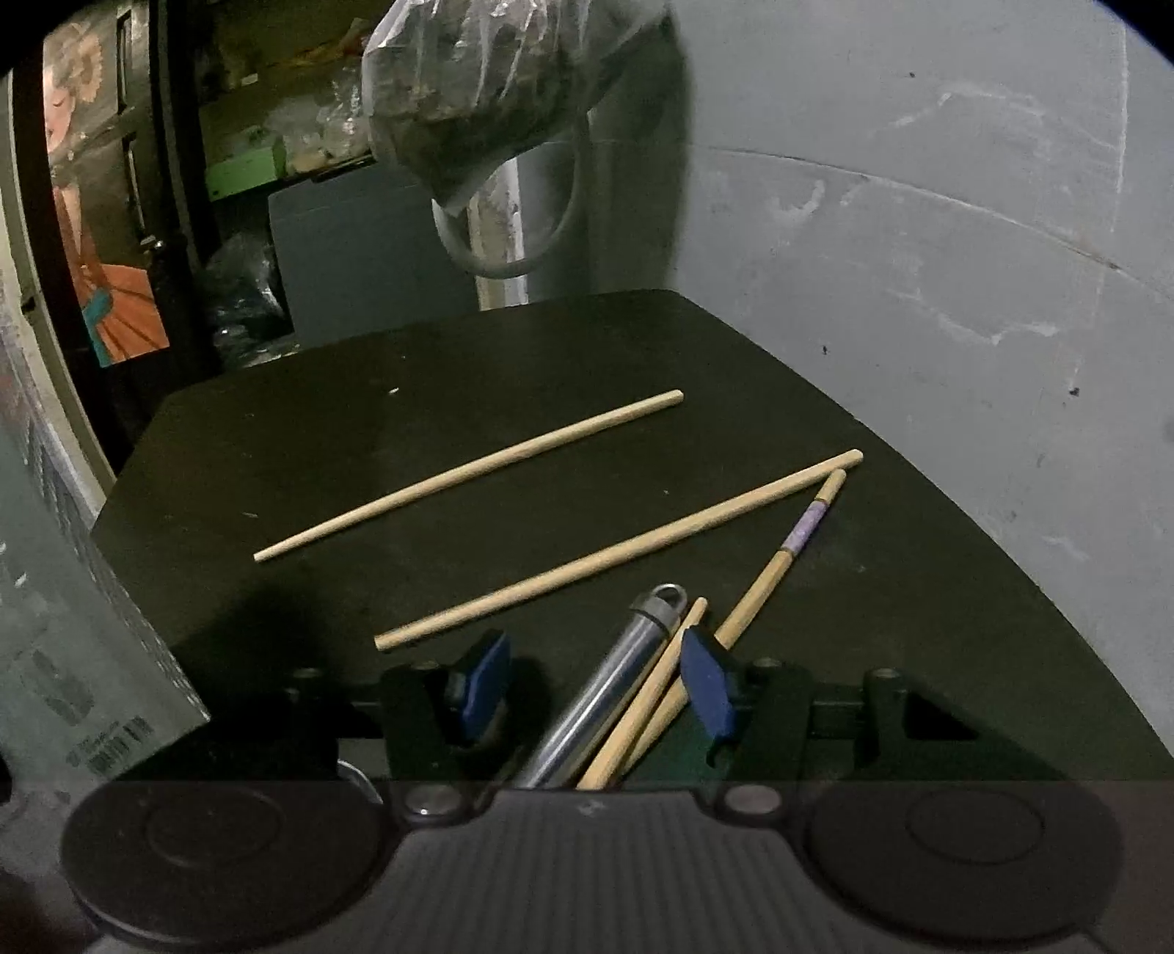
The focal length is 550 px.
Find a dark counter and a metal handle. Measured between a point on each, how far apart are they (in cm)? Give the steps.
Dark counter: pixel (918, 601), depth ~ 19.0 cm
Metal handle: pixel (614, 687), depth ~ 15.9 cm
Offset across the image ~ 12.5 cm
Depth offset = 19.0 - 15.9 = 3.1 cm
Total distance = sqrt(offset across the image**2 + depth offset**2) = sqrt(12.5**2 + 3.1**2) = 12.9 cm
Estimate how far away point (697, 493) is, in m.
0.25
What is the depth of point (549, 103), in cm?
31.2
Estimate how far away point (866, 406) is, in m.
0.29
